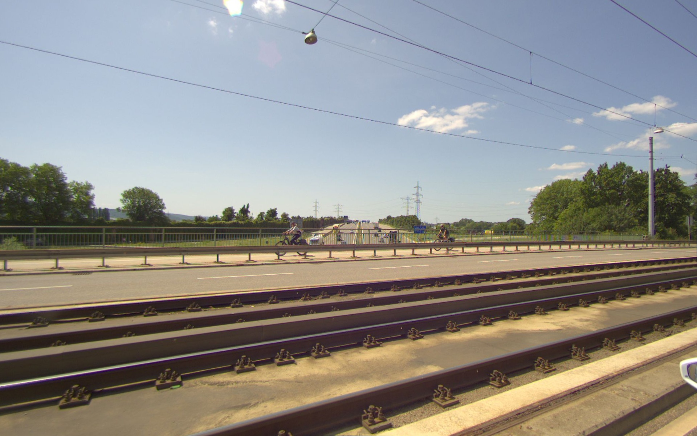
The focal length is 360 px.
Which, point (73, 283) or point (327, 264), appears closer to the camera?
point (73, 283)

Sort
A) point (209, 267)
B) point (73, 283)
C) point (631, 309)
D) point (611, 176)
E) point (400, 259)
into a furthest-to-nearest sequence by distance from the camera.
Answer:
point (611, 176)
point (400, 259)
point (209, 267)
point (73, 283)
point (631, 309)

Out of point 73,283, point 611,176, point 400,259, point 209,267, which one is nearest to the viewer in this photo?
point 73,283

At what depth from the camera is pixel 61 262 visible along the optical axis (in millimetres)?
13487

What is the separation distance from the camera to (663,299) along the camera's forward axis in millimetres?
7336

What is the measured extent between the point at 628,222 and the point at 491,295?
54041 mm

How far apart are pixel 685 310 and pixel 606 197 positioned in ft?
176

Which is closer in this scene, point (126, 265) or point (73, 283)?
point (73, 283)

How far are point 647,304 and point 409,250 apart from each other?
46.9ft

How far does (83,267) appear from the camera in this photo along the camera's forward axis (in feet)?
40.3

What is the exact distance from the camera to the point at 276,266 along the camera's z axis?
13.4 m

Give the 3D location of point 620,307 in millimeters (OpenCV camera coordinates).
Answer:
(4947, 1539, 6565)

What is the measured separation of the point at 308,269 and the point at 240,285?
3.70 meters

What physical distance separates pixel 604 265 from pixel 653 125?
20.4 m

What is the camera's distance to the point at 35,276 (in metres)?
10.7

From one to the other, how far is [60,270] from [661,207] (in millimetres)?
66158

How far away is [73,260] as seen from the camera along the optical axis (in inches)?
553

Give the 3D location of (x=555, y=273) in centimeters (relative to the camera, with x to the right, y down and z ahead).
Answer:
(637, 157, 1114)

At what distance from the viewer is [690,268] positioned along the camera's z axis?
11.7 metres

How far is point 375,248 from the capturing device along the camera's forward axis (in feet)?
70.8

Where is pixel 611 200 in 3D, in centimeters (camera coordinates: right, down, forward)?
(3624, -269, 4966)

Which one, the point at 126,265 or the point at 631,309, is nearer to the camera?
the point at 631,309

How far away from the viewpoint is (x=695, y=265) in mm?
11970
